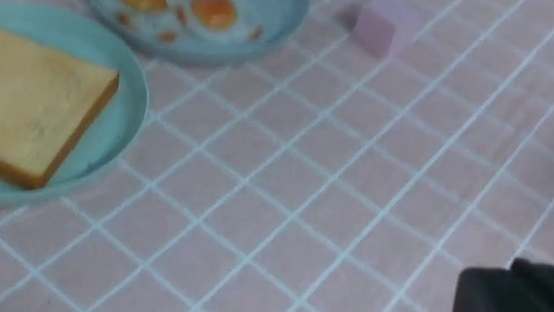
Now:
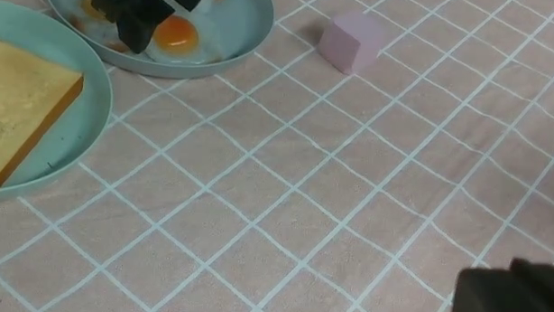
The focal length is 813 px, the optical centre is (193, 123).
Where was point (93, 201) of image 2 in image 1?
[134, 198]
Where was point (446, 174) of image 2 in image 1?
[488, 157]
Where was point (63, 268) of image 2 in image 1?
[108, 267]
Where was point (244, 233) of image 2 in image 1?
[285, 226]
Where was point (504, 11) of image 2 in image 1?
out of view
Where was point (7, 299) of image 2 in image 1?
[54, 300]
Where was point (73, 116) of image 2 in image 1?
[111, 114]
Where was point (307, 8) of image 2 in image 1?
out of view
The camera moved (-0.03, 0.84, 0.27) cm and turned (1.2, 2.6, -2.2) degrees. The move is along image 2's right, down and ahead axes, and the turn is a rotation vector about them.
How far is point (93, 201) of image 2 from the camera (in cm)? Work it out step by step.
Same point in image 1: (134, 198)
Lens distortion: small
Corrected for the turn = (134, 198) rotated by (-1.2, -2.6, 2.2) degrees = (93, 213)
Disparity in y = 213 - 201 = 12 px
Pixels from centre = 213 - 123 = 90 px
Depth = (focal length * move down - pixels from centre * move ahead) / disparity = (813 * 0.84 - 90 * 0.27) / 12 = (682.92 - 24.3) / 12 = 658.62 / 12 = 54.9 cm
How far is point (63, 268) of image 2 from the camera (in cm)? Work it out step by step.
Same point in image 1: (108, 267)
Lens distortion: small
Corrected for the turn = (108, 267) rotated by (-1.2, -2.6, 2.2) degrees = (64, 281)
Disparity in y = 281 - 268 = 13 px
Pixels from centre = 281 - 123 = 158 px
Depth = (focal length * move down - pixels from centre * move ahead) / disparity = (813 * 0.84 - 158 * 0.27) / 13 = (682.92 - 42.66) / 13 = 640.26 / 13 = 49.3 cm
